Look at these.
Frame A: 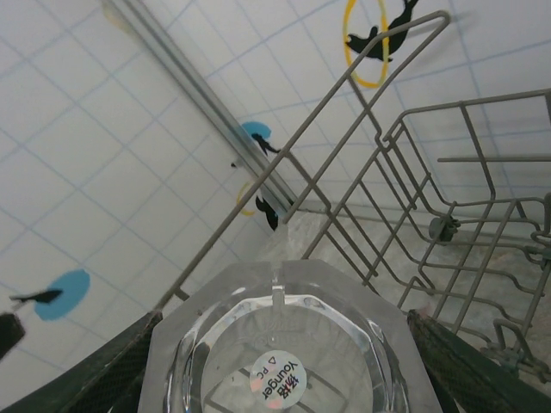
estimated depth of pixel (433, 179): 42.4 cm
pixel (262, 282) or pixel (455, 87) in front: Pixel (262, 282)
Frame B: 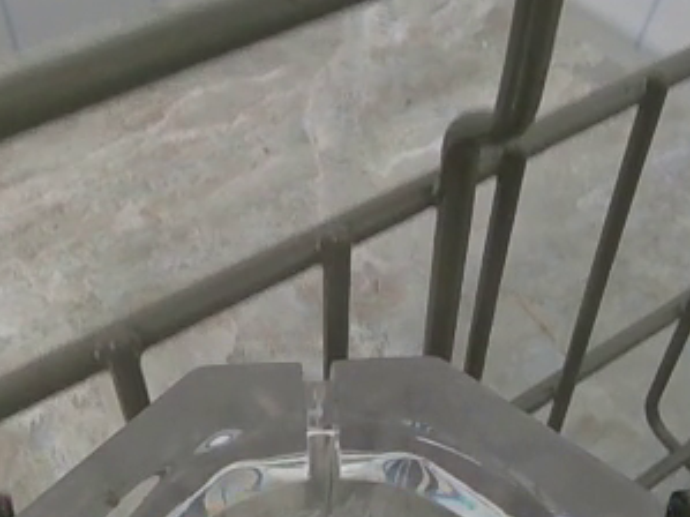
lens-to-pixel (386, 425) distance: 9.2 cm
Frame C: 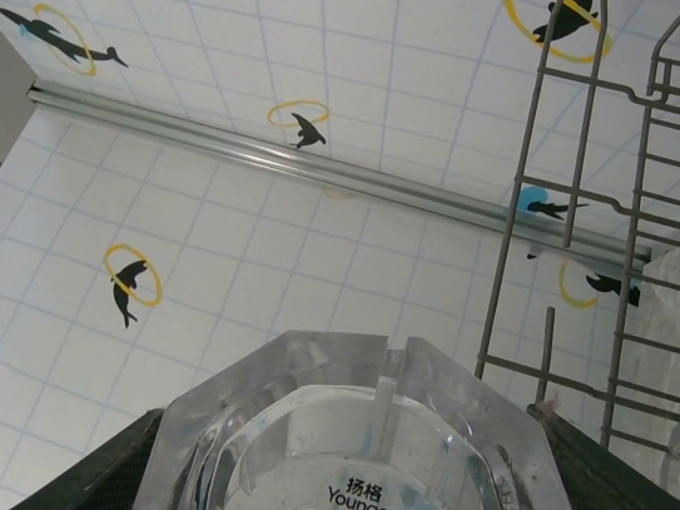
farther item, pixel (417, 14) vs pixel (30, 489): Pixel (30, 489)
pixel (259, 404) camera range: 8.7 cm
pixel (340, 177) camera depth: 71.6 cm
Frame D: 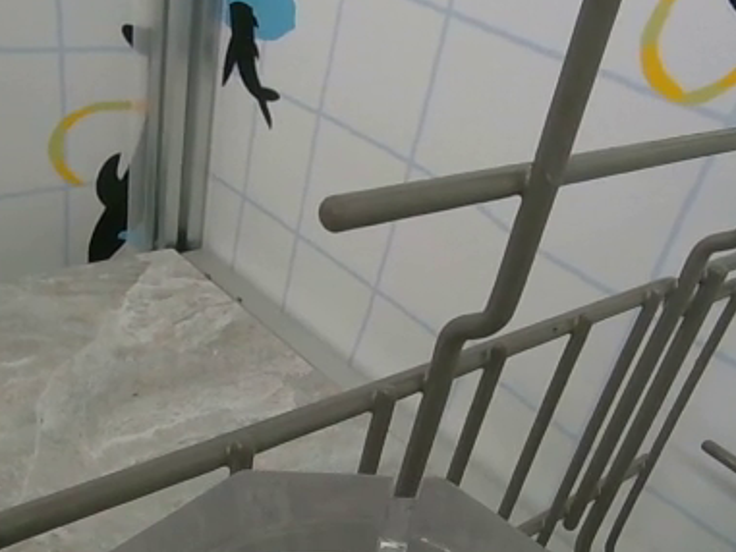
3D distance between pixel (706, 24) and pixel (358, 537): 25.8 cm
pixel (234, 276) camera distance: 52.9 cm
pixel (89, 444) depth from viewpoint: 33.3 cm
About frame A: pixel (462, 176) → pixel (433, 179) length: 4.1 cm
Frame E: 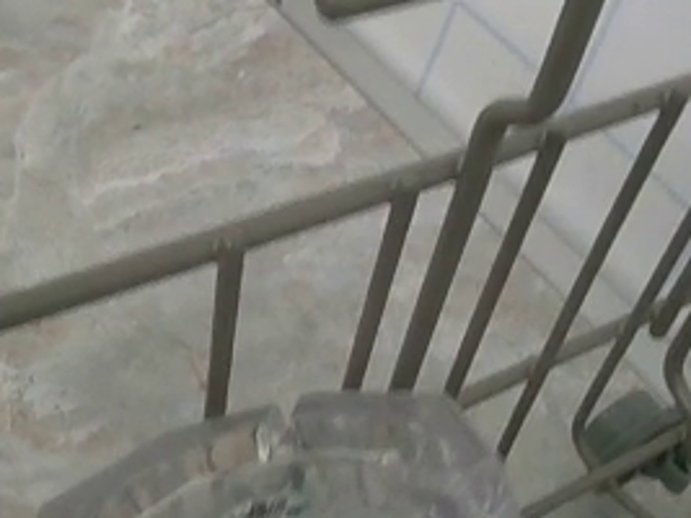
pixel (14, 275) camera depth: 33.8 cm
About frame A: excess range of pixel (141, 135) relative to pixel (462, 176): 15.5 cm
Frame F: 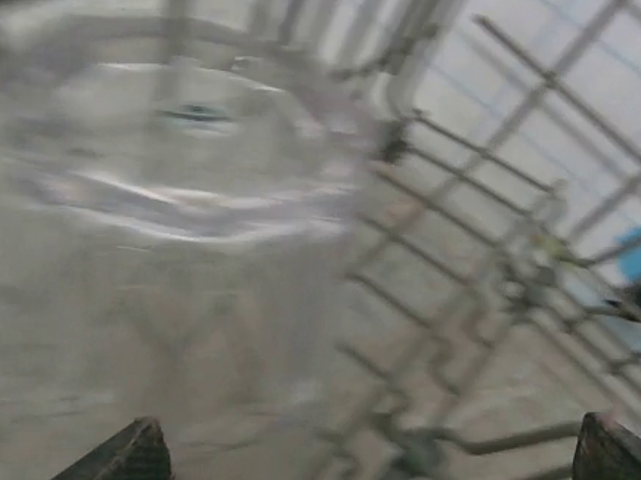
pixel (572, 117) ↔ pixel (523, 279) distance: 9.4 cm
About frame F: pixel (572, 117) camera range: 31.1 cm
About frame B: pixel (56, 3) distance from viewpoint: 47.6 cm
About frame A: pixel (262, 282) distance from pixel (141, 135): 51.9 cm
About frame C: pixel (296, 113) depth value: 64.3 cm
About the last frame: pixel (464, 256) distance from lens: 31.0 cm
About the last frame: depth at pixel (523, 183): 35.0 cm
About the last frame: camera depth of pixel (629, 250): 33.4 cm
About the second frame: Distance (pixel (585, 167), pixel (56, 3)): 29.3 cm
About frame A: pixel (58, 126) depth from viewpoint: 47.4 cm
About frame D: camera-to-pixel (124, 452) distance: 33.2 cm
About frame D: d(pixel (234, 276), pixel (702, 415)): 32.2 cm
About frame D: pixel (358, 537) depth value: 9.3 cm
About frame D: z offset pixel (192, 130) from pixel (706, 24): 23.5 cm
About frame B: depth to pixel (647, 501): 8.6 cm
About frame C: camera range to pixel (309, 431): 8.6 cm
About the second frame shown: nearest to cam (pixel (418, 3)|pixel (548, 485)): Pixel (548, 485)
